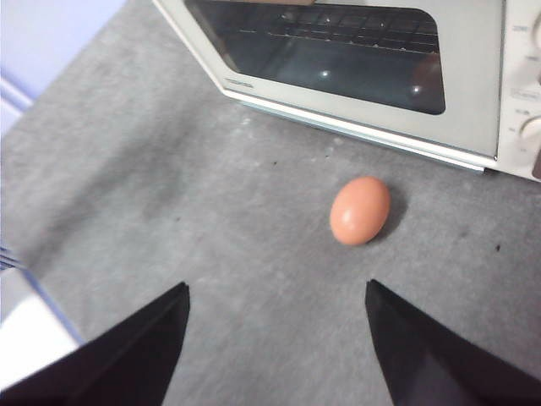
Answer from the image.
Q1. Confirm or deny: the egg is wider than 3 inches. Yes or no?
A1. no

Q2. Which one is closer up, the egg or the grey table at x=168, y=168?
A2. egg

